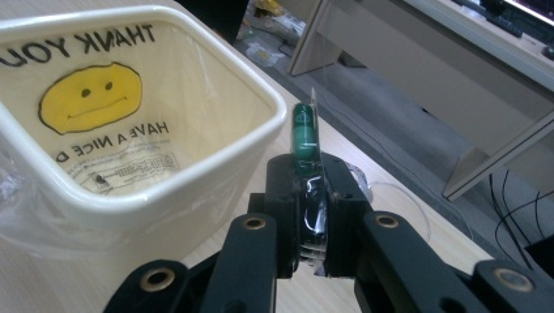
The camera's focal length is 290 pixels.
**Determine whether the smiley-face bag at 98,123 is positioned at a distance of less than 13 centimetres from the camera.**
Nope

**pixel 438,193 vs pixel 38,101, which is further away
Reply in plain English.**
Pixel 438,193, it's more distant.

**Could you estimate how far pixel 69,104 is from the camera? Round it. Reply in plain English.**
I'd say 23 centimetres.

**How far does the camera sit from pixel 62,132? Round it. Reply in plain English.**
24 centimetres, roughly.

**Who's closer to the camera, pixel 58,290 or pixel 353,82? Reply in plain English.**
The closer one is pixel 58,290.

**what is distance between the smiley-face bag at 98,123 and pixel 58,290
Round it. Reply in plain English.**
Around 14 centimetres, point to point.

